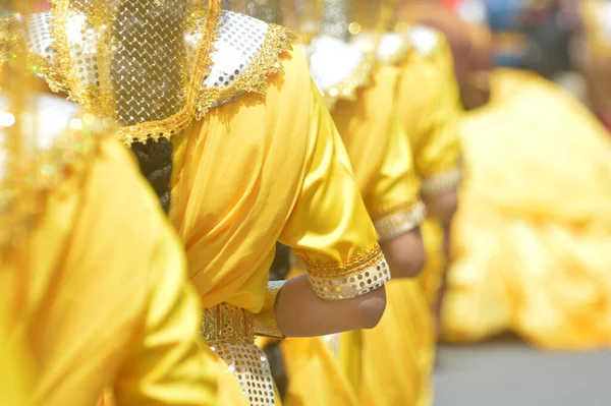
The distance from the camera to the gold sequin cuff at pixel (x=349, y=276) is 196 centimetres.
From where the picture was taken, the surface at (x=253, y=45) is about 192 centimetres away.
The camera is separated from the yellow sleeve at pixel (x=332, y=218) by 191 centimetres.
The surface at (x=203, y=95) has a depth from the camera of 188 centimetres.
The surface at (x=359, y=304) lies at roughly 199 centimetres from the camera.
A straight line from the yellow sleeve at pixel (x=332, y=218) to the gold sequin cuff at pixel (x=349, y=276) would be 10 centimetres long.
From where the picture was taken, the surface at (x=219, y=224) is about 189 centimetres away.
